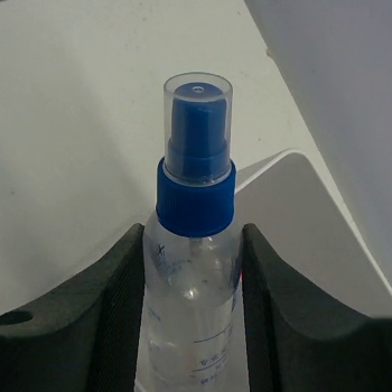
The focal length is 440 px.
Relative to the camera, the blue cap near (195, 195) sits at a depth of 113 mm.
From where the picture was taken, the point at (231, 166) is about 119 mm away.
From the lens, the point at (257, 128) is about 361 mm away.
